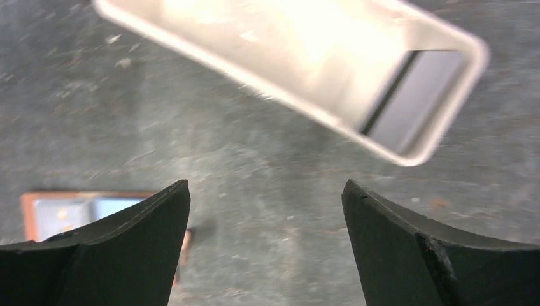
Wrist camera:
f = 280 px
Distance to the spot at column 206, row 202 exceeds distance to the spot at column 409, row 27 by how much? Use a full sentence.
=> The range offset of the spot at column 206, row 202 beyond the spot at column 409, row 27 is 74 millimeters.
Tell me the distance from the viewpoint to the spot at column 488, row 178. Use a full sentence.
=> The range from the camera to the spot at column 488, row 178 is 259 millimeters.
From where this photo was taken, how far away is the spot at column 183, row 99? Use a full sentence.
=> The spot at column 183, row 99 has a depth from the camera of 268 millimeters.
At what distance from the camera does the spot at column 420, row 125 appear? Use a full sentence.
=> Looking through the camera, the spot at column 420, row 125 is about 205 millimeters away.
